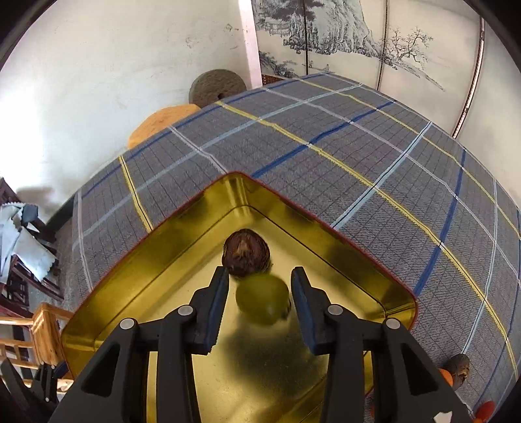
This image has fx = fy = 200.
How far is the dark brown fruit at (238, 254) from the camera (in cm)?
15.1
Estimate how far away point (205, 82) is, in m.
1.136
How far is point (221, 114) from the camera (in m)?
0.319
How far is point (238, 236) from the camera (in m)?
0.152
